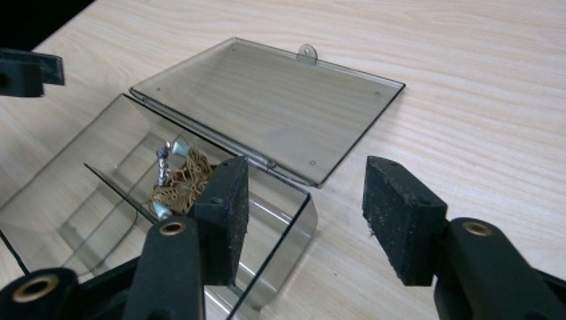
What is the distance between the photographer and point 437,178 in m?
0.181

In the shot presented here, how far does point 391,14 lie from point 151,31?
28.1 centimetres

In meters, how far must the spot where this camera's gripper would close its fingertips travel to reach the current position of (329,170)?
0.092

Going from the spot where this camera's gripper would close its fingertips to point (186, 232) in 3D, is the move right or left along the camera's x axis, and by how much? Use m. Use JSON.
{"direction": "left", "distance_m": 0.030}

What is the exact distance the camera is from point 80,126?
297 mm

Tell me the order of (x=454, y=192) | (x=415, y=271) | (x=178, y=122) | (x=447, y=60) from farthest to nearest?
(x=447, y=60) → (x=178, y=122) → (x=454, y=192) → (x=415, y=271)

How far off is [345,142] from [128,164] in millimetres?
183

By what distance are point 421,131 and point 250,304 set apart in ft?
0.510

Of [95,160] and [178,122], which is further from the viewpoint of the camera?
[95,160]

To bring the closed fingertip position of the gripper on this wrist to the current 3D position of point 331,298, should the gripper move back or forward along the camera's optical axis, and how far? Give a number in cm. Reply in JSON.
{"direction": "forward", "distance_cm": 4.9}

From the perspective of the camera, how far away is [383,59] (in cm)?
24.2

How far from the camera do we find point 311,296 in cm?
16.4

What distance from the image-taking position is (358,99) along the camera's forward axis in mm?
227

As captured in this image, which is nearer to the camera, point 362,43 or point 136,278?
point 136,278

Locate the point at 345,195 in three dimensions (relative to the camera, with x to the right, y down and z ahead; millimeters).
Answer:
(41, 23, 190)

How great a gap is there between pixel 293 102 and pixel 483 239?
194mm

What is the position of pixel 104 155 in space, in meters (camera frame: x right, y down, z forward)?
(-0.147, -0.004, 0.239)

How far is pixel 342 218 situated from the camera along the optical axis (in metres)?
0.183

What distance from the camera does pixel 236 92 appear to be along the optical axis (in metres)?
0.264

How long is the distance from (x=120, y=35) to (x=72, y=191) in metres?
0.240

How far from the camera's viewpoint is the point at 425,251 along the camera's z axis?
0.072m

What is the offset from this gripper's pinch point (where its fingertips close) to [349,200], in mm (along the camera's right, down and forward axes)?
(34, 20, 75)

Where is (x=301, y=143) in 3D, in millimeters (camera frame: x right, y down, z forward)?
(14, -12, 219)

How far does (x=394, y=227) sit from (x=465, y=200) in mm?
119

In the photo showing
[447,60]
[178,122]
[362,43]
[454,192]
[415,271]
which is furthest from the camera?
[362,43]

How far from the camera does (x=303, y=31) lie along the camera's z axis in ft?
0.940

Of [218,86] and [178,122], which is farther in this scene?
[218,86]
